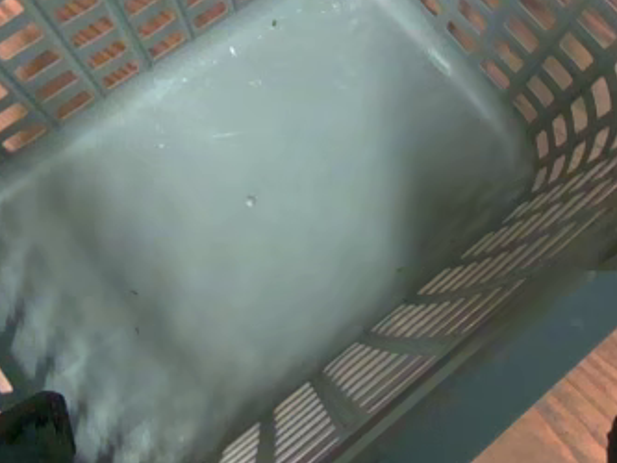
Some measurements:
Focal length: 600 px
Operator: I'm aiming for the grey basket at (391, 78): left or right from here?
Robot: Right for the grey basket at (391, 78).
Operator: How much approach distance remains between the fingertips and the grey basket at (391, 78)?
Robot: 14.0 inches forward.
